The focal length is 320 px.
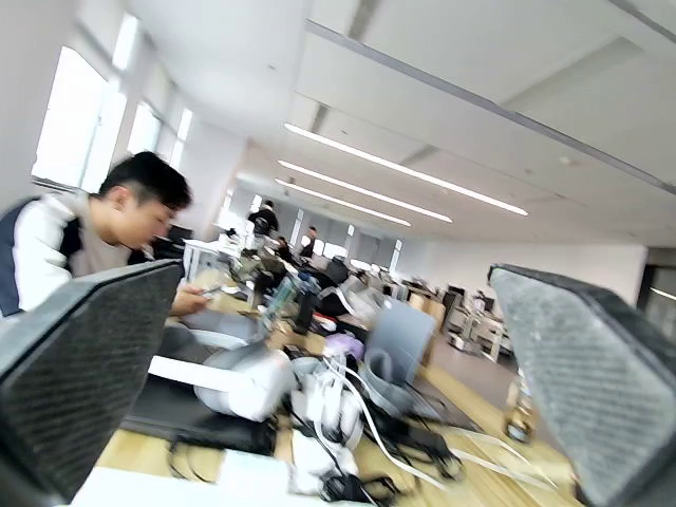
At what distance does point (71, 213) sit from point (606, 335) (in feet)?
3.251

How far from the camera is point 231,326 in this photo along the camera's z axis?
1.077 meters

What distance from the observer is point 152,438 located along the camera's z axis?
1.483 ft

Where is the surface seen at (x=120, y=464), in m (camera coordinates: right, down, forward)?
(-0.264, 0.249, 0.393)

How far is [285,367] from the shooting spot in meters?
0.564

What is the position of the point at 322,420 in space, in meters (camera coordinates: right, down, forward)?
(-0.023, 0.276, 0.555)

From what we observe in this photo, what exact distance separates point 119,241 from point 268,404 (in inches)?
25.45

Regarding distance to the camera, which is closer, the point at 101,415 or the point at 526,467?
the point at 101,415

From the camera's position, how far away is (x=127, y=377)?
0.067 m

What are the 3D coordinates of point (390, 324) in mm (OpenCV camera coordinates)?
(175, 201, 1024)

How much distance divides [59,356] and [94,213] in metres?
0.973

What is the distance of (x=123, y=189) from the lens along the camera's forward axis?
830 mm

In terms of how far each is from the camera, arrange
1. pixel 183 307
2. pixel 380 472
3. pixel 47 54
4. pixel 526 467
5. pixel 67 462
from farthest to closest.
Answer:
pixel 47 54 → pixel 183 307 → pixel 526 467 → pixel 380 472 → pixel 67 462

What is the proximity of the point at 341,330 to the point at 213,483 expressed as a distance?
931 millimetres

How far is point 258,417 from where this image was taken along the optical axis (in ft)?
1.634

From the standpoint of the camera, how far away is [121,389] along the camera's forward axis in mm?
65

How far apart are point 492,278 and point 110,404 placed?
0.093m

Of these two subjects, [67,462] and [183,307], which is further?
[183,307]

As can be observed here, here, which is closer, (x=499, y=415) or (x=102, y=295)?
(x=102, y=295)

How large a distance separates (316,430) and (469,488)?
29.2cm

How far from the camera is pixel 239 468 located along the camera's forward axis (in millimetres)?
407

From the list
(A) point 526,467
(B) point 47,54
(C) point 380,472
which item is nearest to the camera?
(C) point 380,472

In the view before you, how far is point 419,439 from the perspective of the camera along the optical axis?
65.4 cm
